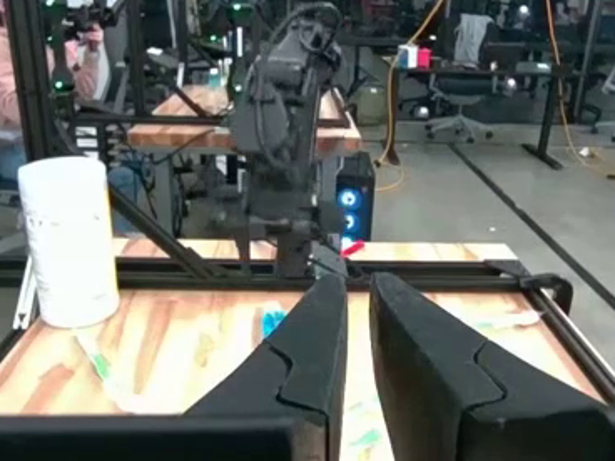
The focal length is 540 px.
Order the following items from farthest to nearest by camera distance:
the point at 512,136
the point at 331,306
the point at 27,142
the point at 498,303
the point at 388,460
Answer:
the point at 512,136, the point at 498,303, the point at 27,142, the point at 388,460, the point at 331,306

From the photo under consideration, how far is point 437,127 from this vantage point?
15.430 ft

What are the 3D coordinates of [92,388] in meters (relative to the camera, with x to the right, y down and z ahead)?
(-0.247, 0.182, 0.634)

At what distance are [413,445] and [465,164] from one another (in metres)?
4.266

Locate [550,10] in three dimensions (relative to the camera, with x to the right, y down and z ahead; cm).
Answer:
(193.8, -174.9, 423.7)

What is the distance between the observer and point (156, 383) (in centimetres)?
64.2

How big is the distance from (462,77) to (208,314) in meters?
3.810

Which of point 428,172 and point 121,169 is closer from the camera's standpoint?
point 121,169

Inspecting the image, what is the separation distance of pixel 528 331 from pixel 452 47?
12.749 ft

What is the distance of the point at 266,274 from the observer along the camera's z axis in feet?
2.850

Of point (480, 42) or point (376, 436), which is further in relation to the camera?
point (480, 42)

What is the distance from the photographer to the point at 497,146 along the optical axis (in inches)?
184.85

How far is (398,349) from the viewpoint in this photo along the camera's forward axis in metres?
0.090

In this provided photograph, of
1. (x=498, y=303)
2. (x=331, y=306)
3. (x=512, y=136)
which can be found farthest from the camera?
(x=512, y=136)

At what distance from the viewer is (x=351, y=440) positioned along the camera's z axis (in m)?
0.569

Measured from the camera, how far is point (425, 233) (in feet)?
9.648

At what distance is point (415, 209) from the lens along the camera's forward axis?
3.253m

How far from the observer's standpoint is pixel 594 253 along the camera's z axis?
2775mm

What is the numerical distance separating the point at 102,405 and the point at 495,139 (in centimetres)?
463.8

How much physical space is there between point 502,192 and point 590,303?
4.562 ft

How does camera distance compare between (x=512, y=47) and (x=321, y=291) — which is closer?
(x=321, y=291)

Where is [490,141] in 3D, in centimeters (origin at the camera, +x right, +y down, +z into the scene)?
(161.6, -79.0, 476.4)

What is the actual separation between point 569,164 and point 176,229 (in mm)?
3436
